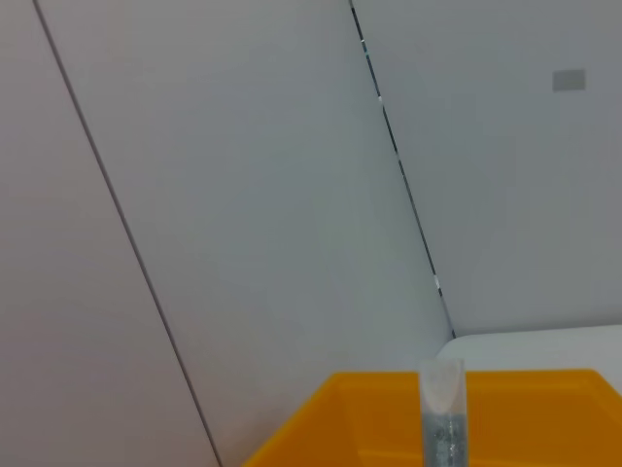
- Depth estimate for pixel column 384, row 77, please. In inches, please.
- 26.5 in
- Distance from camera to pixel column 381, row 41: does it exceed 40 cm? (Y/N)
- Y
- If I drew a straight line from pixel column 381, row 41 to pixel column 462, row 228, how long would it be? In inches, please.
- 9.1 in
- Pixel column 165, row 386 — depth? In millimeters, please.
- 377 mm
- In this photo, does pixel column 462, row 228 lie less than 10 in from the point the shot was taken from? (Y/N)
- N
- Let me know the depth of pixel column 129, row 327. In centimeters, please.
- 36.4 cm
